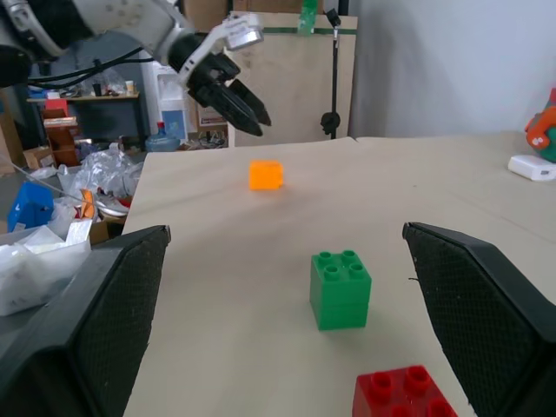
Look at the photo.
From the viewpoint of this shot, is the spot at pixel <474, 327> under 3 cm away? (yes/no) No.
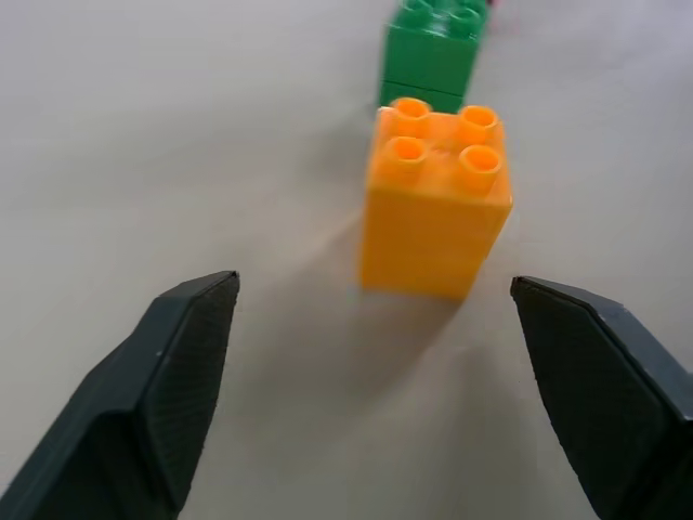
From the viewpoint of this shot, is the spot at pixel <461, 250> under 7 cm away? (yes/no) No.
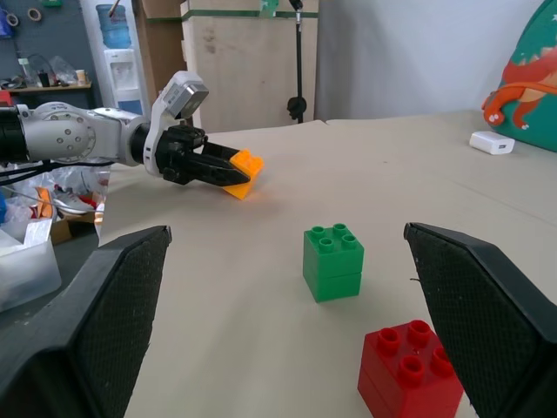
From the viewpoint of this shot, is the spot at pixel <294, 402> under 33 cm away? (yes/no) Yes.
